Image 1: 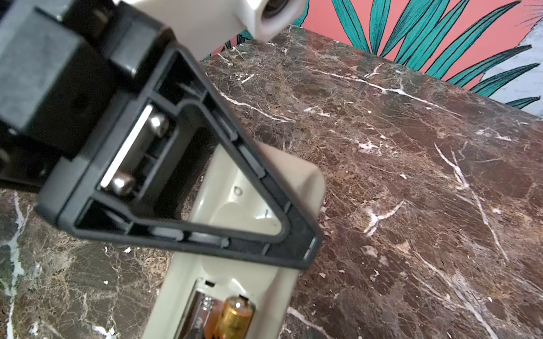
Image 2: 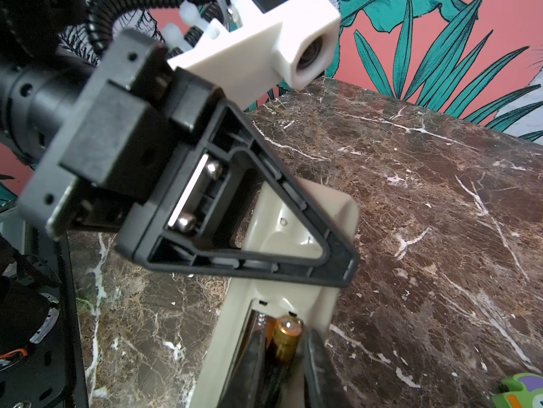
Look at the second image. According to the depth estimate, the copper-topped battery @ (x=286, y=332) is 85 mm from the camera.
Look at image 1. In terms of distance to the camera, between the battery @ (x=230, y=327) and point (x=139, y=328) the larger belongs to point (x=139, y=328).
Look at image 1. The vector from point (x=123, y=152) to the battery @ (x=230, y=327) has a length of 64 mm.
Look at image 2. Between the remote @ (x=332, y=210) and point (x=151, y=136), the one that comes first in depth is point (x=151, y=136).
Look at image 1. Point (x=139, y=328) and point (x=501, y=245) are 372 mm apart.
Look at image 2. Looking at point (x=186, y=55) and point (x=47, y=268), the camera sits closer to point (x=186, y=55).
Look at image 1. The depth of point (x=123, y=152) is 78 mm.
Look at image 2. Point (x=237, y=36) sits 104 mm from the camera.
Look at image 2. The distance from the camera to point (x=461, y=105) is 479 mm.
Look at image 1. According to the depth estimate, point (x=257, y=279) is 96 mm from the camera.
